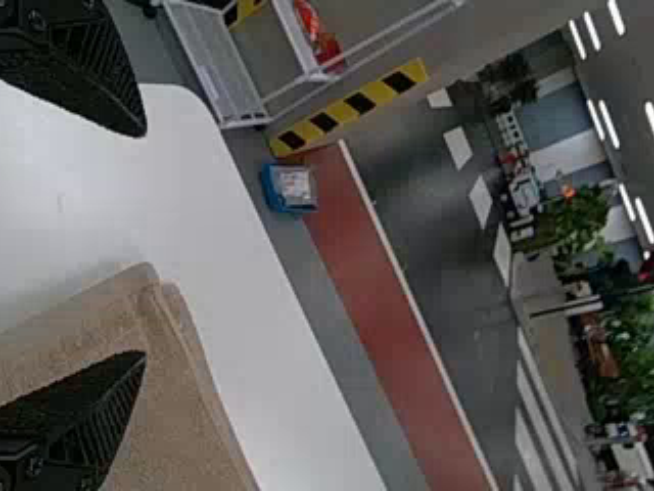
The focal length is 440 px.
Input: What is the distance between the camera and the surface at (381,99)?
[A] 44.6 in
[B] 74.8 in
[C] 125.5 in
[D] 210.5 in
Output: [B]
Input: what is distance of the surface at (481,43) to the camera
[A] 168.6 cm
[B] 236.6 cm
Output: [A]
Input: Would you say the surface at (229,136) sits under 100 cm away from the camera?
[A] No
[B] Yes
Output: [A]
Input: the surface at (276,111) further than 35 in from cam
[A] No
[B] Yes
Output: [B]
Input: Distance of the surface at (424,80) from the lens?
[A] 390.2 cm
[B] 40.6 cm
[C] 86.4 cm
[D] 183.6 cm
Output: [D]
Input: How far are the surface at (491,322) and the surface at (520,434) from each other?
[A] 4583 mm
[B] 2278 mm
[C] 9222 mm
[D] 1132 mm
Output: [D]
